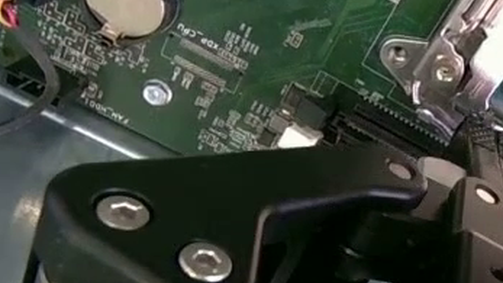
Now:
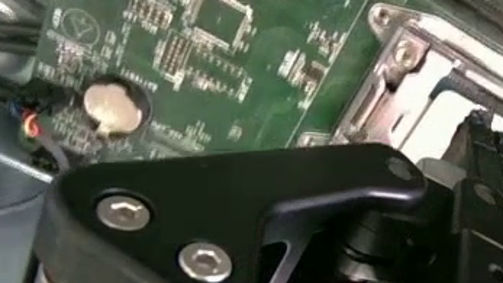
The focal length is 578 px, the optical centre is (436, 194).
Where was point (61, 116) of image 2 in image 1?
[50, 15]
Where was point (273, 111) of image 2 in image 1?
[350, 5]
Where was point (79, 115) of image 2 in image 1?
[75, 14]
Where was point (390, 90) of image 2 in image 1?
out of view
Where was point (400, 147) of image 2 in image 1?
out of view
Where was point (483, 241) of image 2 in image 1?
on the gripper
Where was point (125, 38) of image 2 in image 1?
out of view
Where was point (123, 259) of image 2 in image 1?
on the gripper
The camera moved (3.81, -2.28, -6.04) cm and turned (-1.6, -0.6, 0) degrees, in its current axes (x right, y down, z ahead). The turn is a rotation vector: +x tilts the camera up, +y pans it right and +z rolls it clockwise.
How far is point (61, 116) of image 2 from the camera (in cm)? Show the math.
In image 1: (50, 15)
Lens distortion: too large to triangulate
Depth by eye ≈ 21.2 cm
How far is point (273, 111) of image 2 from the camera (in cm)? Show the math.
In image 1: (350, 5)
Lens distortion: small
Corrected for the turn = (350, 5) rotated by (1.6, 0.6, 0) degrees = (355, -13)
Disparity in y = -13 − 111 = -124 px
Pixels from centre = -13 − 194 = -207 px
Depth = (focal length × move down − pixels from centre × move ahead) / disparity = (578 × (-2.28) − (-207) × (-6.04)) / (-124) = (-1317.84 − 1250.28) / (-124) = -2568.12 / (-124) = 20.7 cm
